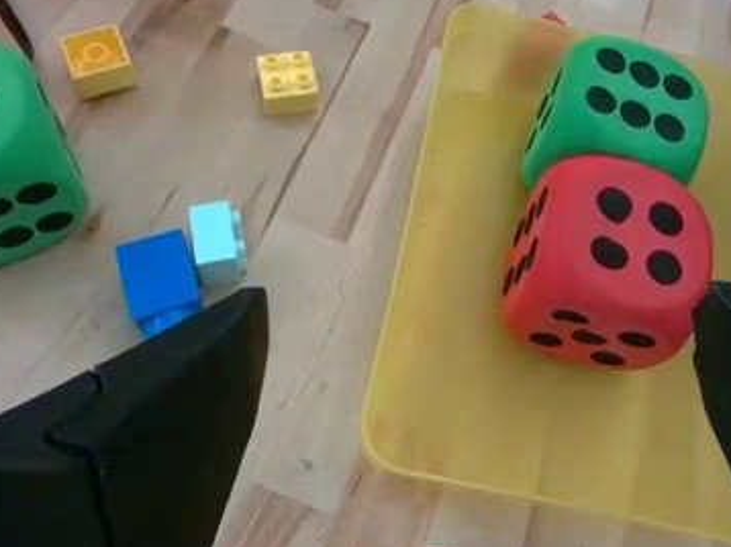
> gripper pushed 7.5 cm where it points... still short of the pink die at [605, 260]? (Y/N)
Y
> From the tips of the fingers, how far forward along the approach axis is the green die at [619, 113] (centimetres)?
Still 23.1 cm.
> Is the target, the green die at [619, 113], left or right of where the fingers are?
It's right for the green die at [619, 113].
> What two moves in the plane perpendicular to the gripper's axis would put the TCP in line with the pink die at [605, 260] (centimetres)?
Move the gripper 7.2 cm right and 7.0 cm down.
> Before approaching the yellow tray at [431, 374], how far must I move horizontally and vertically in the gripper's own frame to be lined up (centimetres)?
It's 0.3 cm left and 14.6 cm down.
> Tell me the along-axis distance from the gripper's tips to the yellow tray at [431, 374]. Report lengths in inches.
I'd say 7.5 in.
